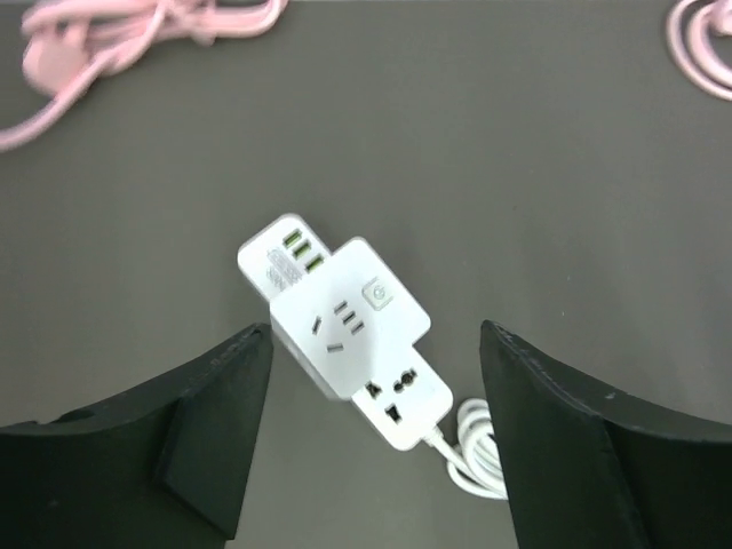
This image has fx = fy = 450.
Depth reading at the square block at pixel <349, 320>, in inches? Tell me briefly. Approximately 10.8 in.
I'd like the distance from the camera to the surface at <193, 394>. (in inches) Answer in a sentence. That's 3.5 in.
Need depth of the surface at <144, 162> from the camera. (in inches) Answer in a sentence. It's about 12.3 in away.
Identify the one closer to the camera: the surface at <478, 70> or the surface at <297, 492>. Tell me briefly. The surface at <297, 492>, I think.
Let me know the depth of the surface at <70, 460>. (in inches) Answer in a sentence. It's 2.1 in away.
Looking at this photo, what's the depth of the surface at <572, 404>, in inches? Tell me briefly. Roughly 3.2 in.
